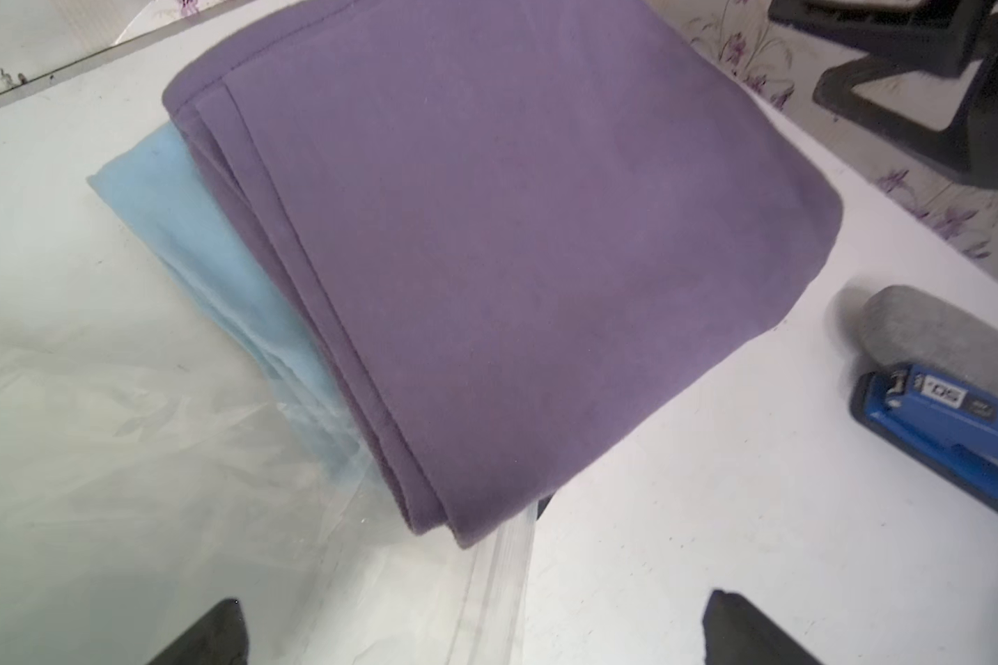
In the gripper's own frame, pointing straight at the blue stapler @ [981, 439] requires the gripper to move down.
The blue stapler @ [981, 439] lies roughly 32.8cm from the fingertips.
